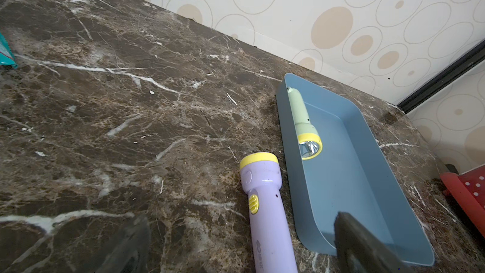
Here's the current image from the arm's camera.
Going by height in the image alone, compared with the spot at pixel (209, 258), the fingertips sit higher.
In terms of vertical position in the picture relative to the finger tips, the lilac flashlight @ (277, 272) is further down.
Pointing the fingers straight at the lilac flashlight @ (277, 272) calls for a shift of 3 cm to the right and 10 cm down.
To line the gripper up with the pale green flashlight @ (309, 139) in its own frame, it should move 9 cm to the right and 7 cm down.
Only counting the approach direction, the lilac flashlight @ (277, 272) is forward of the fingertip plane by 3 cm.
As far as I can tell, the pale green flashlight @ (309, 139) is 28 cm from the camera.
